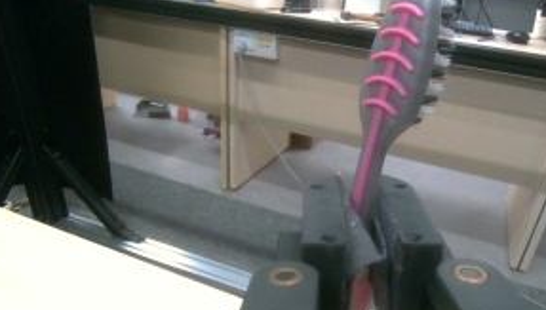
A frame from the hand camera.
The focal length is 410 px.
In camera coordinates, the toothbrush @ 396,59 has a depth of 88 mm.
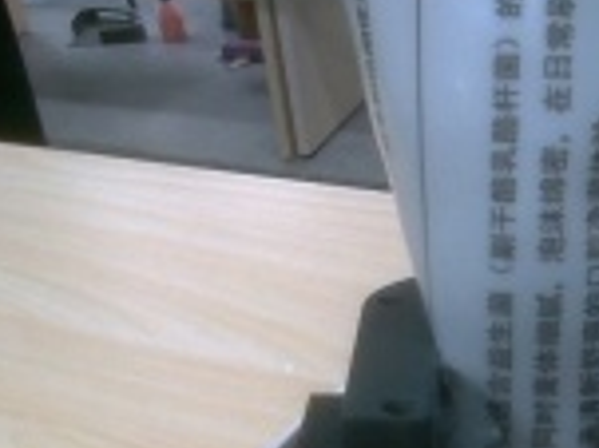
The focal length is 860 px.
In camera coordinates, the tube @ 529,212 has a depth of 75 mm.
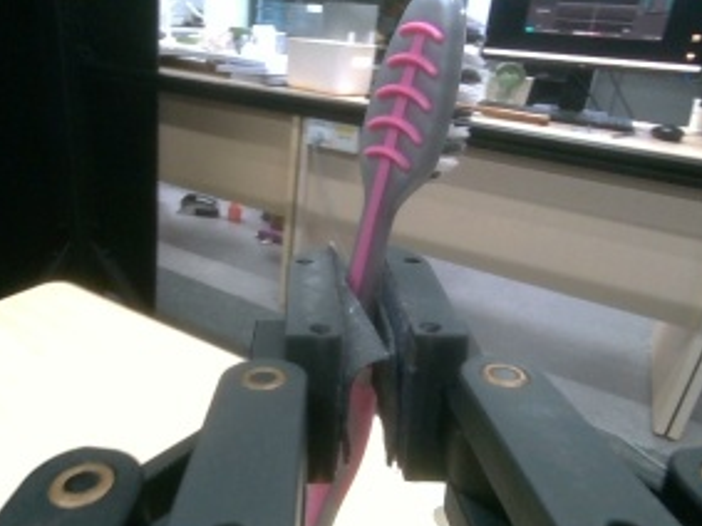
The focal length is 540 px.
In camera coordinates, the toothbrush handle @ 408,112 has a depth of 92 mm.
